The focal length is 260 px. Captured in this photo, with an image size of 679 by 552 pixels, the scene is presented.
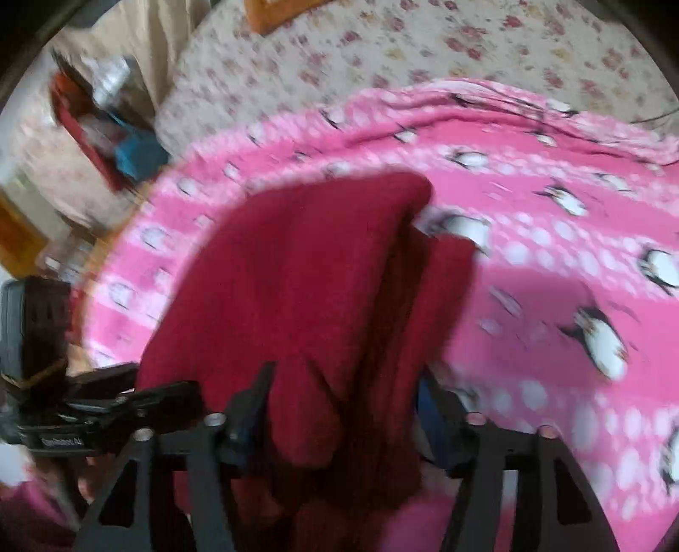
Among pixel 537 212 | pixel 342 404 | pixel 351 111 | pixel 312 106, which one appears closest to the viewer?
pixel 342 404

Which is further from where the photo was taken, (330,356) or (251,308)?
(251,308)

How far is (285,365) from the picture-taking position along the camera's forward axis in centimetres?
9.5

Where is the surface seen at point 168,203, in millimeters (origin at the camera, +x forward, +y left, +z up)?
(454, 380, 215)

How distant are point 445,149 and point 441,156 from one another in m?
0.015

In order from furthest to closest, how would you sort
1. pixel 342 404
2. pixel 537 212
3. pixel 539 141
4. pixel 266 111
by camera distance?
pixel 266 111 → pixel 539 141 → pixel 537 212 → pixel 342 404

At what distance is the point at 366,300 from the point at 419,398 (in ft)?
0.145

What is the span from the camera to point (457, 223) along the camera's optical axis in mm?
184

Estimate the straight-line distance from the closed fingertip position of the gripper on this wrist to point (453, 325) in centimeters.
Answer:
6.4

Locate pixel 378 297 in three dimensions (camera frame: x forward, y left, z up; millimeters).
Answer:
(99, -14, 2)

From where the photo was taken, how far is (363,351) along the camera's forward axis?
94 millimetres

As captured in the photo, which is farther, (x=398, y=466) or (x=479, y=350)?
(x=479, y=350)

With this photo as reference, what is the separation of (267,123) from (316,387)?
47.3cm

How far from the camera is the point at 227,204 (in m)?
0.457

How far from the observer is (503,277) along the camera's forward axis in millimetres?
139

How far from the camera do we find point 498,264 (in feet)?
0.480

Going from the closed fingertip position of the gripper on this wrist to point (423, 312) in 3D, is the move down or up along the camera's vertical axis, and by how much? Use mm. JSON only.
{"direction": "up", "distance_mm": 32}

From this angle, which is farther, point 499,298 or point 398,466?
point 499,298

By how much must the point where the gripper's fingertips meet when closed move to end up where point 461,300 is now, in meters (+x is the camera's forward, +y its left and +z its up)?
(0.006, -0.066, 0.037)

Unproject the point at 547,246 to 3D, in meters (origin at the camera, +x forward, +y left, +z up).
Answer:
(0.137, -0.143, 0.038)

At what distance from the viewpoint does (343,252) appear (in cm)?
10.4

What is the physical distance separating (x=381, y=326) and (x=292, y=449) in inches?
2.24

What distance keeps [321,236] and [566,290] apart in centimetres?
14.7

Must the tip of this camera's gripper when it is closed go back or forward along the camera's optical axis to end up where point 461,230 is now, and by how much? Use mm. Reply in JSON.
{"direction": "forward", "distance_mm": 48}

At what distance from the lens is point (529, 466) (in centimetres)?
5.3

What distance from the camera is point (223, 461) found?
0.062 meters

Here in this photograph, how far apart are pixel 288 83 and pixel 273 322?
18.76 inches
